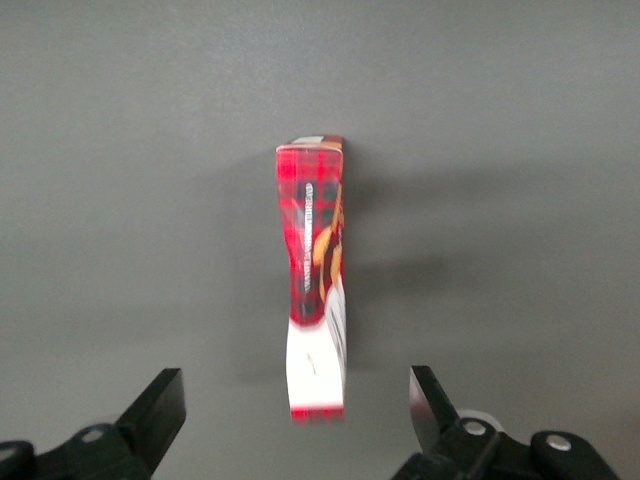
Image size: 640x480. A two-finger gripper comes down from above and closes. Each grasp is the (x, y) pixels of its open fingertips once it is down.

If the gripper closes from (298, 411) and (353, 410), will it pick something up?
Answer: No

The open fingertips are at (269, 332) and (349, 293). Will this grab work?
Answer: Yes

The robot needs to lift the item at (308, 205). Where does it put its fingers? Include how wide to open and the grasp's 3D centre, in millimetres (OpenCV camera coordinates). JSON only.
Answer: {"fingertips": [[268, 289], [352, 279]], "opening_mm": 63, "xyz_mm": [-9, 29, 286]}

